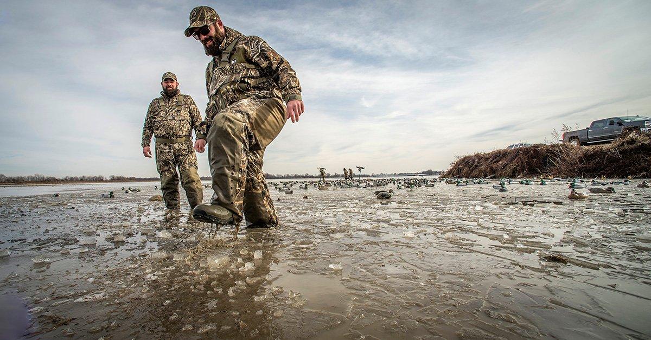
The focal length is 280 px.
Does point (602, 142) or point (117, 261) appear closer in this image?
point (117, 261)

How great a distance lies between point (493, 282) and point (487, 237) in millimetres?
1277

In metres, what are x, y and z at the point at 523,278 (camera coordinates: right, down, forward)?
(1.20, 0.66, 1.69)

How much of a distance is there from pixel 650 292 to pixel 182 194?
15783 mm

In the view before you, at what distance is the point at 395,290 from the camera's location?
5.19 ft

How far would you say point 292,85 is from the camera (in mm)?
3447

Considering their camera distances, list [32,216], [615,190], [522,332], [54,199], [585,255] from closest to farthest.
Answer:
[522,332], [585,255], [32,216], [615,190], [54,199]

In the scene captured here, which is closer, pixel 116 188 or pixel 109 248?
pixel 109 248

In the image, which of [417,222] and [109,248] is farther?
[417,222]

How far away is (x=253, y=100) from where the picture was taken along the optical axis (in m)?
3.39

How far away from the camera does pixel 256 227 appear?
3.77 meters

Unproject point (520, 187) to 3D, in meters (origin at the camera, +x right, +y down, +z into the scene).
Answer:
(6.69, 0.61, 9.58)

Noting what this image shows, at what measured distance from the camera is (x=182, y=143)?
667 centimetres

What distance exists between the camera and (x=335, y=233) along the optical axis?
3268 mm

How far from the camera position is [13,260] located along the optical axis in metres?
2.36

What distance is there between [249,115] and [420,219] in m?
2.70

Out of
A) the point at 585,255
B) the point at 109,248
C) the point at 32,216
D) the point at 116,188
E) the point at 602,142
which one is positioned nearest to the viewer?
the point at 585,255

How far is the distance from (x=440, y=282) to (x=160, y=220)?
4.76 m

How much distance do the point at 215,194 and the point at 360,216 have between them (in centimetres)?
251

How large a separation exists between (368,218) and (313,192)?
7.44 m

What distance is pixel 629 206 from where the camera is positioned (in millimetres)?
4395

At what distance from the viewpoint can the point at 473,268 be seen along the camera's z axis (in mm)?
1900

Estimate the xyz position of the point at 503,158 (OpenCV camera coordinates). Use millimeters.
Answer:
(12182, -781, 19141)
